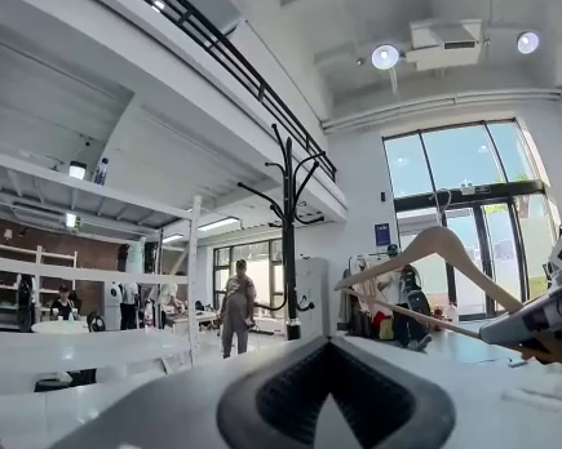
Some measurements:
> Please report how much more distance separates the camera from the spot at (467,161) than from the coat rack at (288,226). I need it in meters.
Approximately 2.06 m.
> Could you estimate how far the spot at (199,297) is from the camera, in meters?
Approximately 5.43 m.
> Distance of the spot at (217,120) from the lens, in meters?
Approximately 1.45 m.
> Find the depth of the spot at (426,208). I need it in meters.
Approximately 3.13 m.
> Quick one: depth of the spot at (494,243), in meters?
Approximately 2.28 m.
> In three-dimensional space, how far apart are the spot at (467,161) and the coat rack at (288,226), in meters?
Approximately 4.44 m.
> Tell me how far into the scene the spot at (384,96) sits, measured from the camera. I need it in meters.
Approximately 3.65 m.
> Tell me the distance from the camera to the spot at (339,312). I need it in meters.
Approximately 3.46 m.
